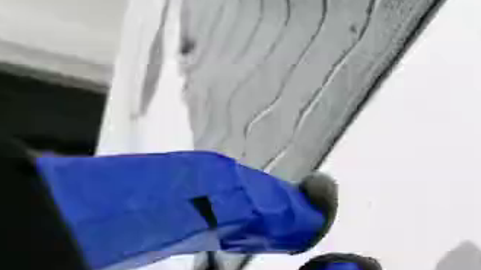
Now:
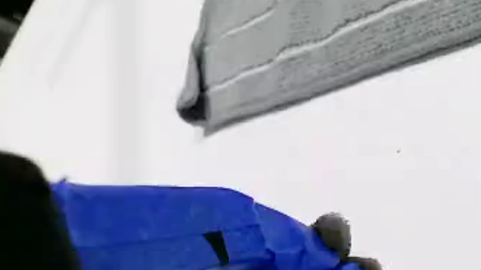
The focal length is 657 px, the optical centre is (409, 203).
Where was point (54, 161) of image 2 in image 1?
out of view
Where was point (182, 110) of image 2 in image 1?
out of view
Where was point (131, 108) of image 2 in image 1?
out of view
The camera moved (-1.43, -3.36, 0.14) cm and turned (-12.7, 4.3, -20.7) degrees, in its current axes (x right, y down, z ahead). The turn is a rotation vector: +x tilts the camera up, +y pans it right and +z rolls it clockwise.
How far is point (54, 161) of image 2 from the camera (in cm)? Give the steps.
In image 1: out of view, so can't triangulate
Depth ≈ 46.4 cm
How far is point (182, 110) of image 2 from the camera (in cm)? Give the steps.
In image 1: out of view, so can't triangulate
Depth ≈ 30.2 cm
